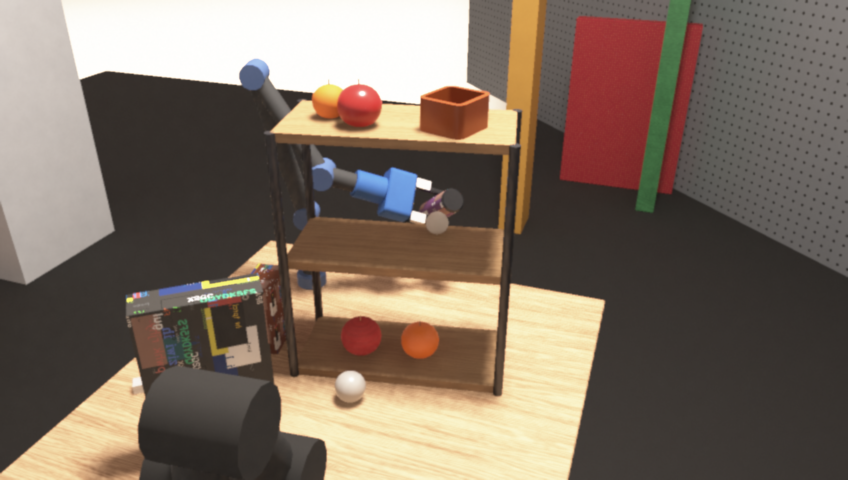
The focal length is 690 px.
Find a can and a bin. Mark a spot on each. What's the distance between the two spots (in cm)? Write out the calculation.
Can: at (444, 203), depth ≈ 146.1 cm
Bin: at (452, 114), depth ≈ 106.2 cm
Gap across the image ≈ 11.6 cm
Depth gap = 146.1 − 106.2 = 39.9 cm
Distance = √(gap across the image² + depth gap²) = √(11.6² + 39.9²) = 41.6 cm
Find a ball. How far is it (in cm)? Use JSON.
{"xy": [350, 386], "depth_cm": 123.1}
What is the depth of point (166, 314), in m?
1.003
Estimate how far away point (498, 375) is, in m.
1.256
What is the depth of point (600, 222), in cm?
386.8
